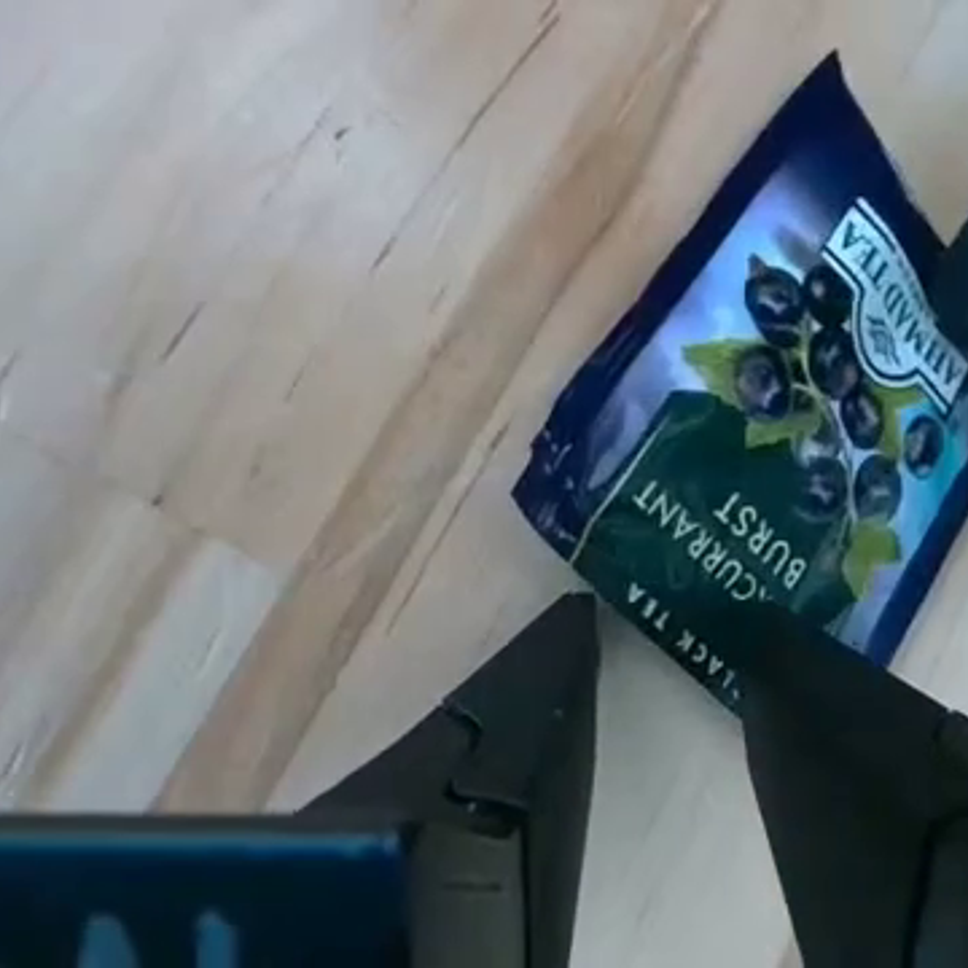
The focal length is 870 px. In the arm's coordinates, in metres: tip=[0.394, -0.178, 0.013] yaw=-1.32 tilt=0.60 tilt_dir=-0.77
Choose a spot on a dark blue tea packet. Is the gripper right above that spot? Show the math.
Dark blue tea packet: pixel (775, 431)
Going straight down, the gripper lands at: (667, 637)
Gap right in the picture ≈ 0.016 m
Gap up in the picture ≈ 0.026 m
Picture right, in the arm's axes = (cos(yaw), sin(yaw)) = (cos(-1.32), sin(-1.32)) = (0.248, -0.969)
Picture up, in the arm's axes = (-sin(yaw), cos(yaw)) = (0.969, 0.248)
Move = gap right × picture right + gap up × picture up = 0.016 × (0.248, -0.969) + 0.026 × (0.969, 0.248) = (0.029, -0.009) m
Target = tip + move = (0.394, -0.178) + (0.029, -0.009) = (0.423, -0.187) m
Distance to move = √(0.029² + (-0.009)²) = 0.030 m
Lined up (within 0.02 m)? 0.030 ≥ 0.02, so no
